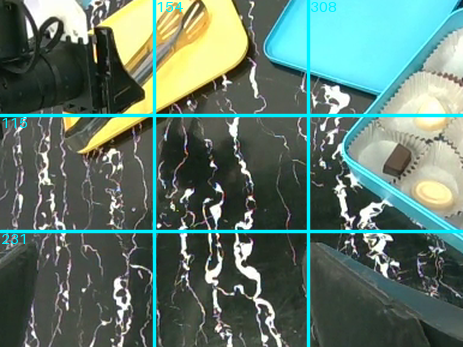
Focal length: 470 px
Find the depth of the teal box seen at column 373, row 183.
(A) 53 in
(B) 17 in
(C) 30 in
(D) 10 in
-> (B)
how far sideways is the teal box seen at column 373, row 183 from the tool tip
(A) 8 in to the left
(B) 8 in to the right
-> (B)
